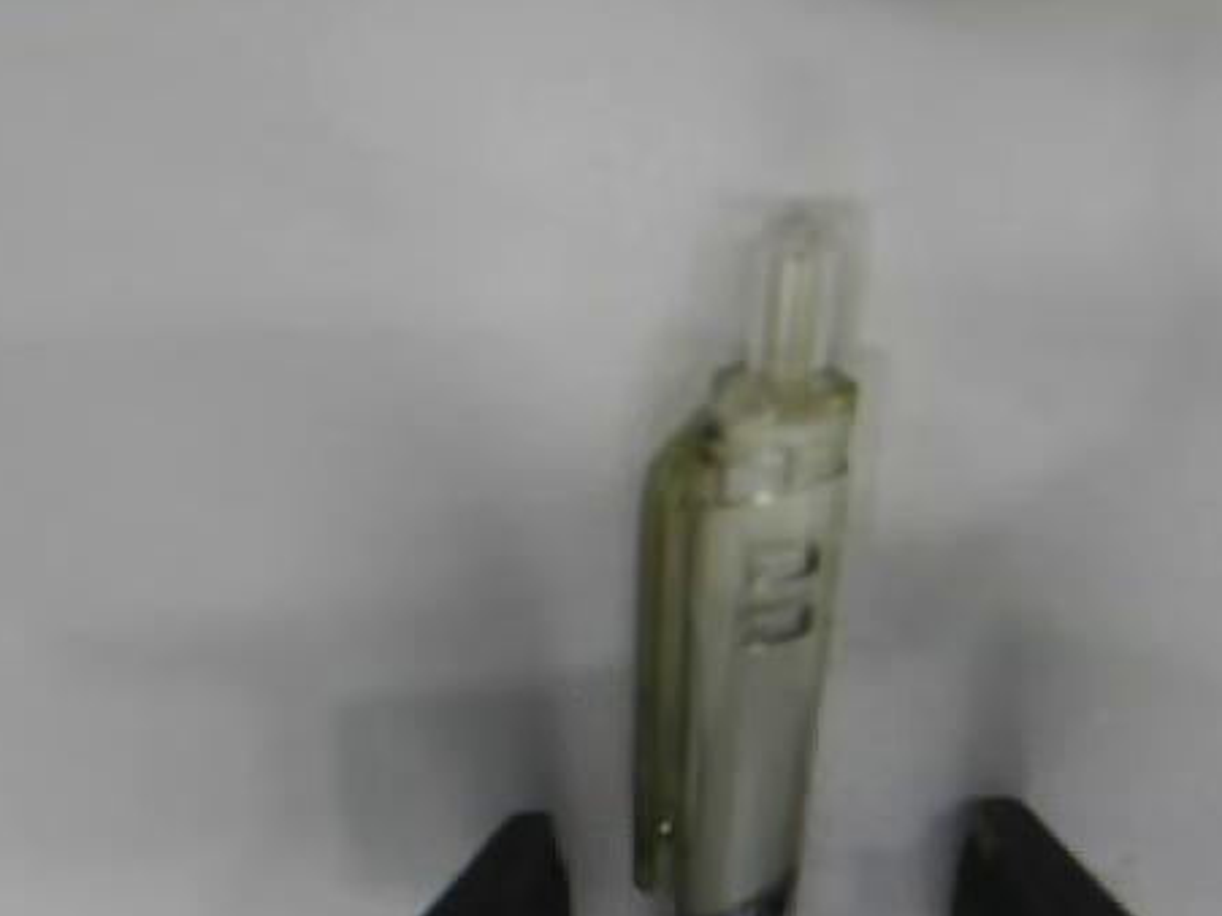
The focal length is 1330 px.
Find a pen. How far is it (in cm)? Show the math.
Location: (741, 784)
Endpoints: (636, 724), (813, 746)
Span in the image = √((813 − 636)² + (746 − 724)²) = 178 px
Real span ≈ 1.5 cm
Distance from the camera = focal length × real span ÷ span in the image = 1330 × 1.5 ÷ 178 = 11.2 cm
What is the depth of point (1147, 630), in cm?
10.6
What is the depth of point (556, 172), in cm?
9.5
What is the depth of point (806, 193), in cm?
9.4
